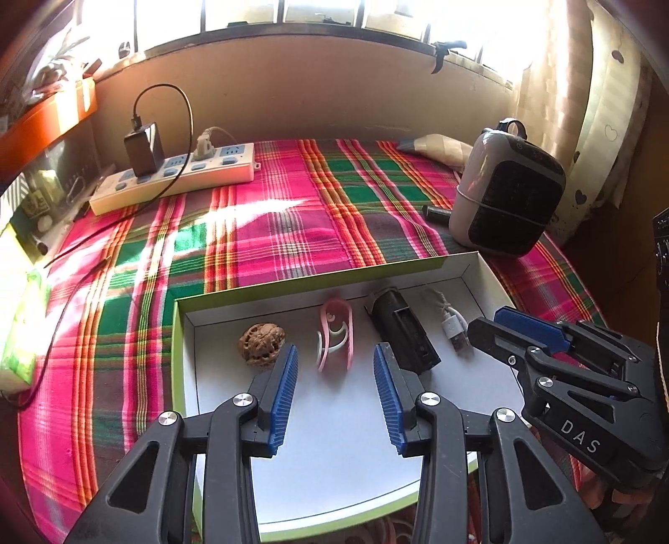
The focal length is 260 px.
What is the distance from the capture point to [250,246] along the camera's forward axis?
22.5 centimetres

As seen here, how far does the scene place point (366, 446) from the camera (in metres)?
0.136

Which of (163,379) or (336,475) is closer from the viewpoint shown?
(336,475)

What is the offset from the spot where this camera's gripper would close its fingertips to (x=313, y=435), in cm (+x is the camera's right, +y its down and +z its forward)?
(-1.3, 5.7, 0.6)

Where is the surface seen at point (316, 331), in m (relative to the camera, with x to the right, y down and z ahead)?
(-0.013, 0.033, 0.180)

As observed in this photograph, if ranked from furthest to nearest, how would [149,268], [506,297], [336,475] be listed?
[149,268] → [506,297] → [336,475]

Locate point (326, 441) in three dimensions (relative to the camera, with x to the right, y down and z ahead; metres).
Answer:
(-0.005, 0.095, 0.135)

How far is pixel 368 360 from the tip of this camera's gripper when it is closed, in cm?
5.0

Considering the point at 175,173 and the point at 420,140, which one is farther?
the point at 420,140

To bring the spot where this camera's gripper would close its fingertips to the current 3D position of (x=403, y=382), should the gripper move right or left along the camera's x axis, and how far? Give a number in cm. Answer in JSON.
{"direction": "right", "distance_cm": 2.5}

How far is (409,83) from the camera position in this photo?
14.87 inches

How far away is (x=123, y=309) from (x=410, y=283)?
253 mm

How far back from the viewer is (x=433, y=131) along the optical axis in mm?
467

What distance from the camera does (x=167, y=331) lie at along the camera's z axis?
0.165 metres

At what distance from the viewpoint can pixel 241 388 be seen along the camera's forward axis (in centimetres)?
14.9

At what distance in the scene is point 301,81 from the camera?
35.5 cm

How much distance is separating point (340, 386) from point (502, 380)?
13.3 centimetres

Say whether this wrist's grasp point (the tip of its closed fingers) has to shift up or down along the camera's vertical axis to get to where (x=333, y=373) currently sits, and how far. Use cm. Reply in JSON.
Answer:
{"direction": "down", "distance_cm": 2.4}

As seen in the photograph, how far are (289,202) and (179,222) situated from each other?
12.6cm

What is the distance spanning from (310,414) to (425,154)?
42.6 cm

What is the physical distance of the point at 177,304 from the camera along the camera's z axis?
0.143 metres

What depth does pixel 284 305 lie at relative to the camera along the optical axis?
0.181 meters

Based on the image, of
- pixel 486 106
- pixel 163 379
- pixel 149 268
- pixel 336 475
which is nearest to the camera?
pixel 336 475

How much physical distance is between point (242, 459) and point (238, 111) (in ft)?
1.657

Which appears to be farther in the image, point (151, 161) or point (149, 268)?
point (151, 161)

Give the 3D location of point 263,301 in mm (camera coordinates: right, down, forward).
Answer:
(-49, 12, 171)

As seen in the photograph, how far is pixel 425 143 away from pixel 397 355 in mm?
381
